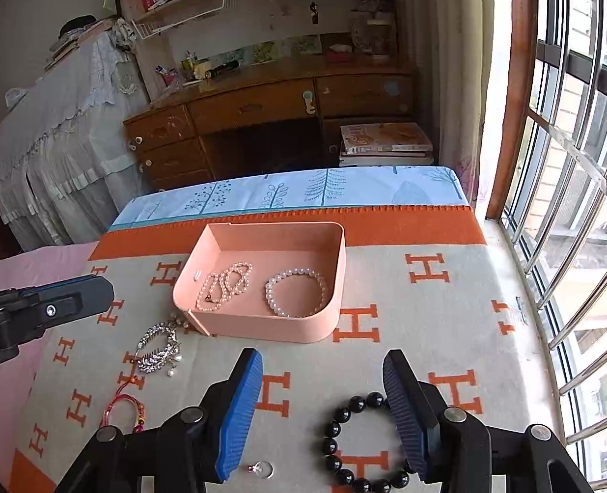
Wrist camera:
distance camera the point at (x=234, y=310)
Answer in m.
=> 0.333 m
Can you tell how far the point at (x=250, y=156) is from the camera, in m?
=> 1.406 m
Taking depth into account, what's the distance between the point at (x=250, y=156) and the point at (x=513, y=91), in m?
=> 1.151 m
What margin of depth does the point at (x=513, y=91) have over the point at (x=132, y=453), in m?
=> 0.517 m
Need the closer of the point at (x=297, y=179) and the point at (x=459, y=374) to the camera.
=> the point at (x=459, y=374)
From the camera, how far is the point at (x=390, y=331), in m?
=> 0.281 m
